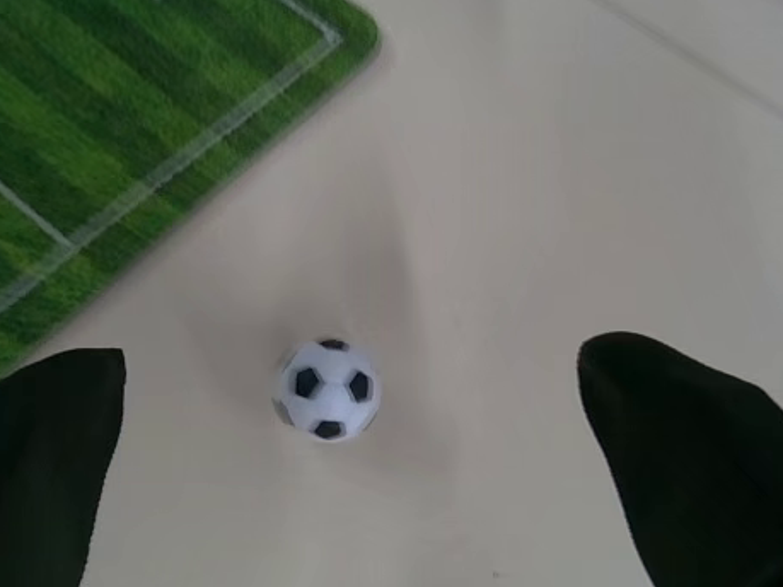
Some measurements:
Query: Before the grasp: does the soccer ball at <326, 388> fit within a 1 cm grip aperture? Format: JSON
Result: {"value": false}
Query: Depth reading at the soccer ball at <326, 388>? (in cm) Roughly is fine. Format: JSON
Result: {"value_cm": 13}
